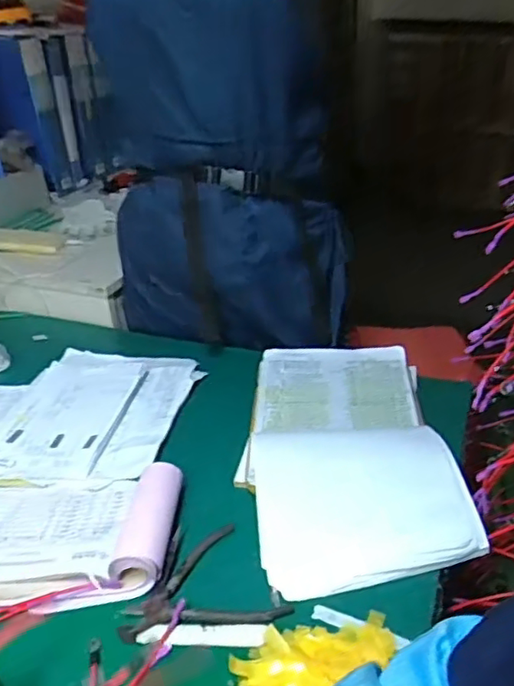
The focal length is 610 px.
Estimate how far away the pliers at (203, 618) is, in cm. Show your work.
Opposite edges: (124, 612), (233, 531)
Physical span across the line of sight: about 12.5 cm
Span in pixels = sqrt((233 - 124)^2 + (612 - 531)^2) = 136 px
Depth = focal length * physical span / span in pixels = 610 * 12.5 / 136 = 56.1 cm
